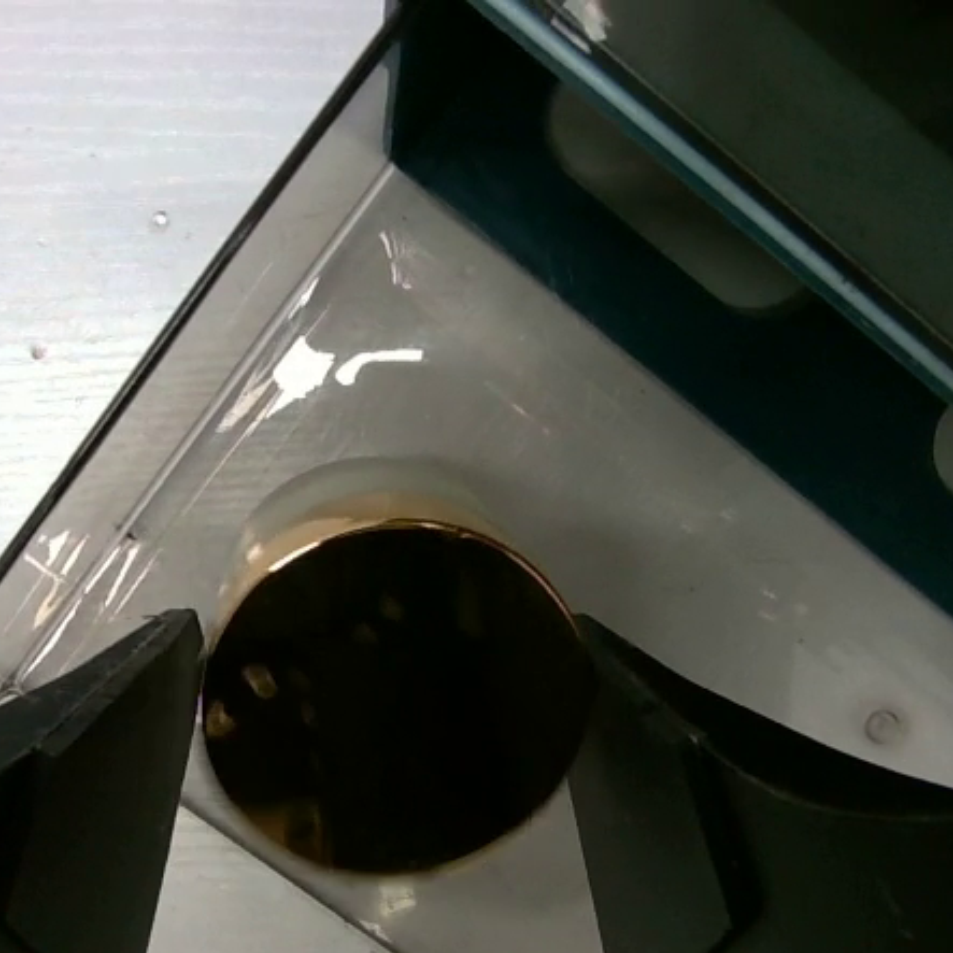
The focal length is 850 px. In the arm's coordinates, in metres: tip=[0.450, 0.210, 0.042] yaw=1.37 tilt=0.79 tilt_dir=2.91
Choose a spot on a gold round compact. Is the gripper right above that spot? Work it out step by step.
Gold round compact: at (401, 678)
Spot straight below the gripper: (371, 631)
Gap right in the picture ~ 0.004 m
Gap up in the picture ~ -0.001 m
Picture right, in the arm's axes = (cos(yaw), sin(yaw)) = (cos(1.37), sin(1.37)) = (0.199, 0.980)
Picture up, in the arm's axes = (-sin(yaw), cos(yaw)) = (-0.980, 0.199)
Move = gap right * picture right + gap up * picture up = 0.004 * (0.199, 0.980) + (-0.001) * (-0.980, 0.199) = (0.002, 0.004) m
New position = tip + move = (0.450, 0.210) + (0.002, 0.004) = (0.452, 0.214) m
Distance to move = sqrt(0.002**2 + 0.004**2) = 0.004 m
Lined up (within 0.02 m)? 0.004 < 0.02, so yes
